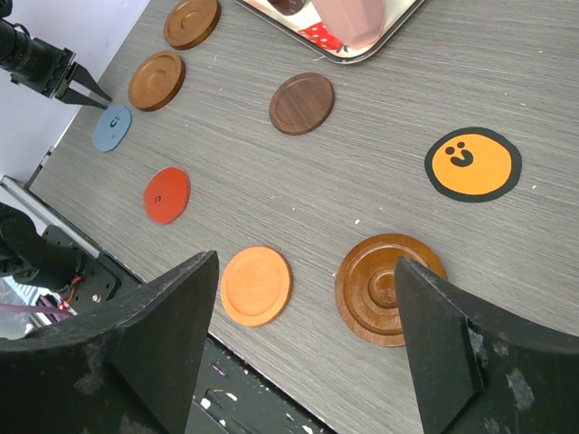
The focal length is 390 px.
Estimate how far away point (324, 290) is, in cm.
41.3
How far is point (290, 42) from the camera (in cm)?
55.0
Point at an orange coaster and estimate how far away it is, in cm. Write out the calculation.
Pixel: (256, 280)
Edges: (256, 247), (256, 325)
Apparent span = 325 − 247 = 78 px
True span ≈ 8.8 cm
Depth = focal length × true span / apparent span = 390 × 8.8 / 78 = 44.0 cm
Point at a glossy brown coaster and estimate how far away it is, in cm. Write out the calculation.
Pixel: (365, 291)
Edges: (354, 332), (413, 239)
Apparent span = √((413 − 354)² + (332 − 239)²) = 110 px
True span ≈ 10.8 cm
Depth = focal length × true span / apparent span = 390 × 10.8 / 110 = 38.3 cm
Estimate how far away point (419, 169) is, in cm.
41.5
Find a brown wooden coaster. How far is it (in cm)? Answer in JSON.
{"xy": [192, 26], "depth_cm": 63.8}
